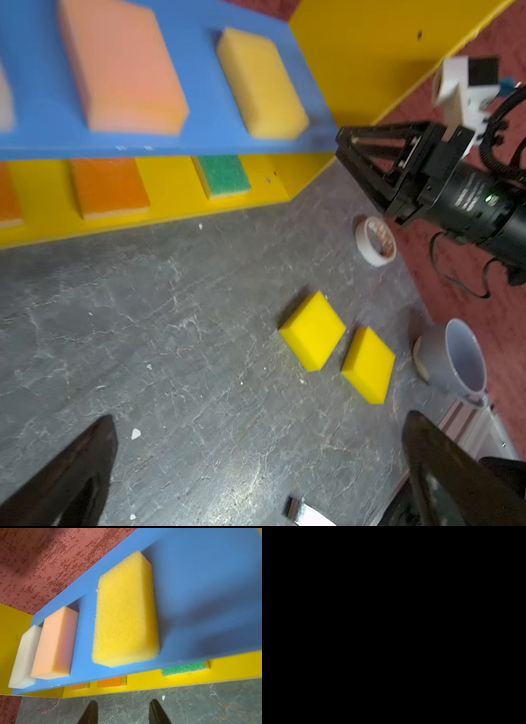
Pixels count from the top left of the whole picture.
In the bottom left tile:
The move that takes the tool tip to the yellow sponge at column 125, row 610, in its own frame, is 1 centimeter right, 2 centimeters up and 8 centimeters forward.
